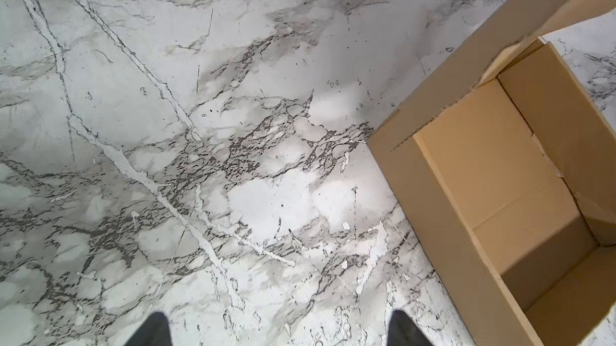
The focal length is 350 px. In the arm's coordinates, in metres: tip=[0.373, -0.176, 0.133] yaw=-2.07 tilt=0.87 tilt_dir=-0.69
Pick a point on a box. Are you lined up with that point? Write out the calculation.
Box: at (541, 220)
Spot straight below the gripper: (226, 306)
Gap right in the image ≈ 0.245 m
Gap up in the image ≈ 0.053 m
Image right, in the arm's axes = (cos(yaw), sin(yaw)) = (cos(-2.07), sin(-2.07)) = (-0.479, -0.878)
Image up, in the arm's axes = (-sin(yaw), cos(yaw)) = (0.878, -0.479)
Move = gap right × image right + gap up × image up = 0.245 × (-0.479, -0.878) + 0.053 × (0.878, -0.479) = (-0.071, -0.240) m
Goal = tip + move = (0.373, -0.176) + (-0.071, -0.240) = (0.302, -0.416) m
Length of the move = √((-0.071)² + (-0.240)²) = 0.250 m
Lined up (within 0.02 m)? 0.250 ≥ 0.02, so no
